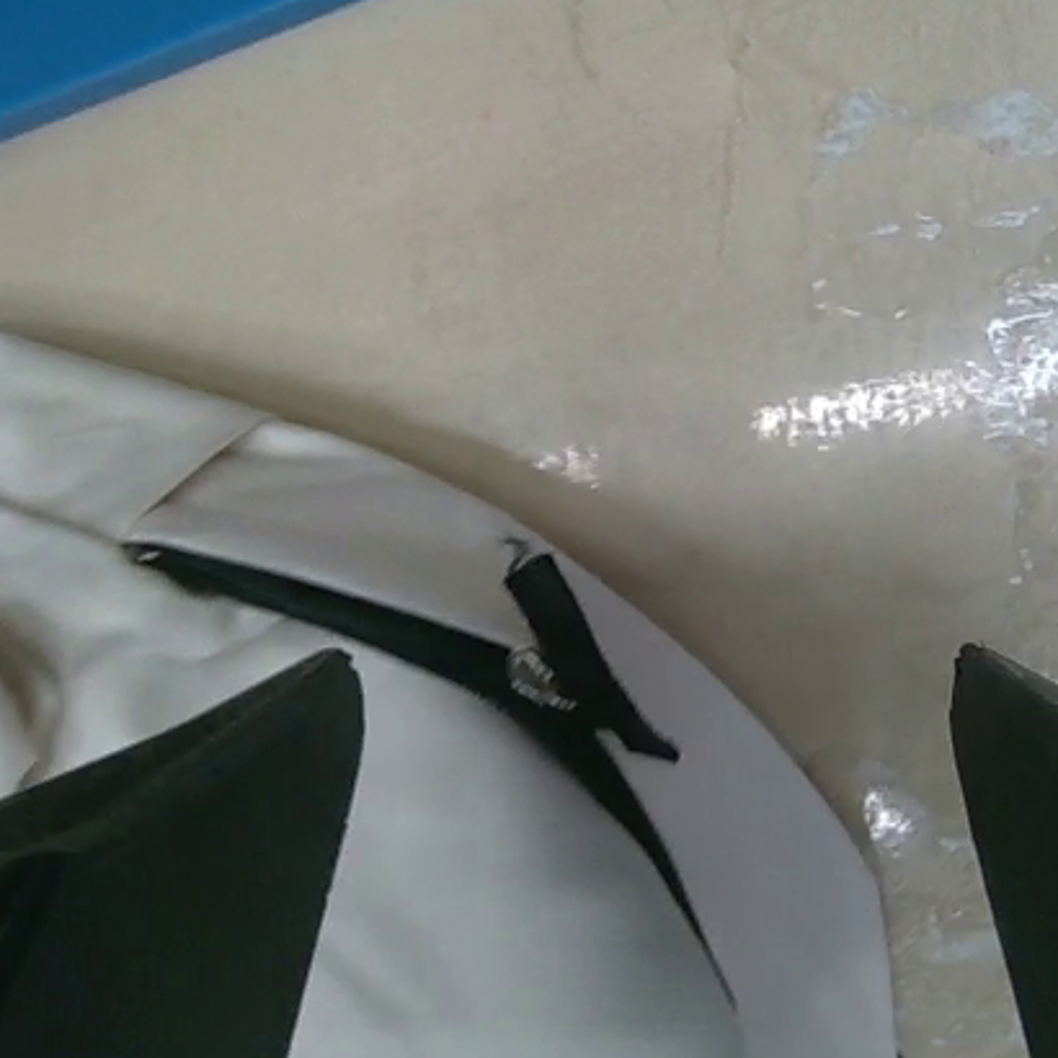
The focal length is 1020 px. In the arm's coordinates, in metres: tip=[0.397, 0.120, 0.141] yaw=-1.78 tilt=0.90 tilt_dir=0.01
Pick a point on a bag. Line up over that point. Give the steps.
Bag: pixel (599, 935)
Going straight down, the gripper lands at: (785, 614)
Error right in the picture ≈ -0.012 m
Error up in the picture ≈ -0.044 m
Picture right, in the arm's axes = (cos(yaw), sin(yaw)) = (cos(-1.78), sin(-1.78)) = (-0.208, -0.978)
Picture up, in the arm's axes = (-sin(yaw), cos(yaw)) = (0.978, -0.208)
Move = error right * picture right + error up * picture up = -0.012 * (-0.208, -0.978) + (-0.044) * (0.978, -0.208) = (-0.041, 0.021) m
Goal = tip + move = (0.397, 0.120) + (-0.041, 0.021) = (0.356, 0.141) m
Length of the move = sqrt((-0.041)^2 + 0.021^2) = 0.046 m
Already lined up (within 0.02 m)? 0.046 >= 0.02, so no
